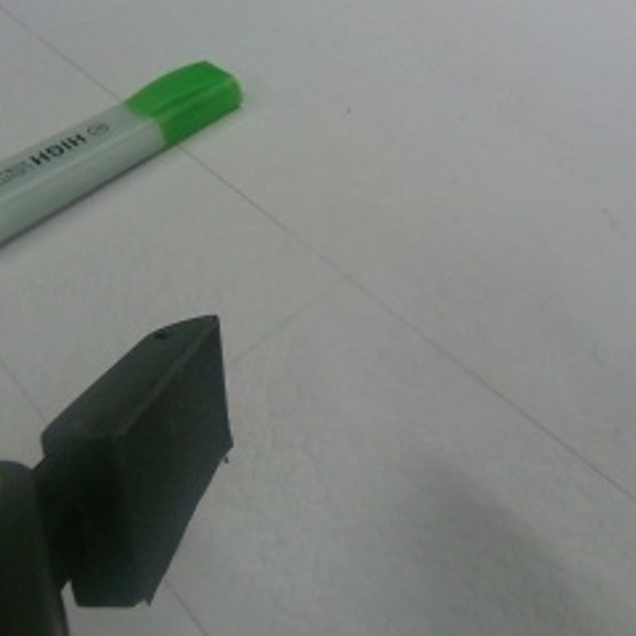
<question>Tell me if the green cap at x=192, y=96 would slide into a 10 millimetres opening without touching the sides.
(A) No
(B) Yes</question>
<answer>(A)</answer>
